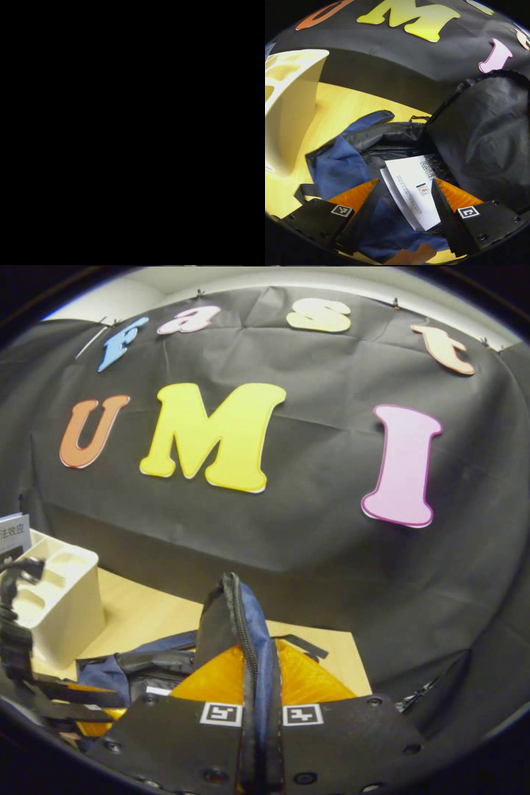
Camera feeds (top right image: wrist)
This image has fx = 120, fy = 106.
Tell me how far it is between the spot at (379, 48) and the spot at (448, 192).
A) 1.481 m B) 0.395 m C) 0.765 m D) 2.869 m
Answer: B)
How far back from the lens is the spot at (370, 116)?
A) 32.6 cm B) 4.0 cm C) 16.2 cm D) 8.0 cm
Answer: A)
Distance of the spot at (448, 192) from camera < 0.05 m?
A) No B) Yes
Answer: A)
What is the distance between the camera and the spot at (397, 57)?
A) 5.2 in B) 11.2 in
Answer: B)
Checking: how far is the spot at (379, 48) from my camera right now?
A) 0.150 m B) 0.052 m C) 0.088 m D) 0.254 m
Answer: D)
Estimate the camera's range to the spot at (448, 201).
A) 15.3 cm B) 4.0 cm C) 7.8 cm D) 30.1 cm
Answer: C)
